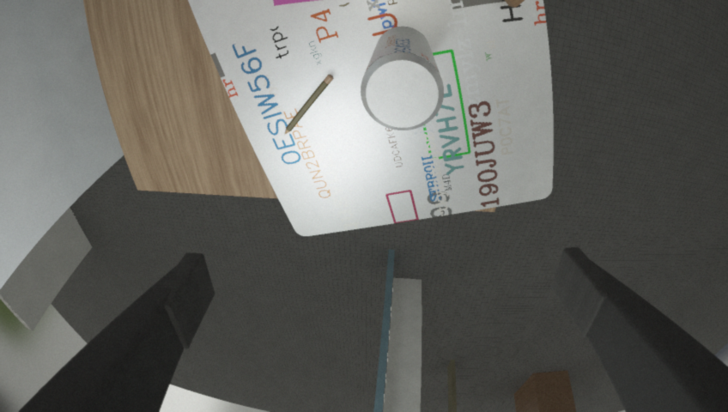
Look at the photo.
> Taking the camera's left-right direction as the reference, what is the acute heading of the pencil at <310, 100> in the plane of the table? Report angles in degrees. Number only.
50
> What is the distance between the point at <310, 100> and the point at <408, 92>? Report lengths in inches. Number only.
6.7
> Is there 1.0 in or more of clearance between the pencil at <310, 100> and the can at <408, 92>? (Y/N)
Y
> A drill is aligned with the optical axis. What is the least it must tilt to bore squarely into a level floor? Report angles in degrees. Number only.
38
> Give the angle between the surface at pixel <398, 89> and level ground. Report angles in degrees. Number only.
0
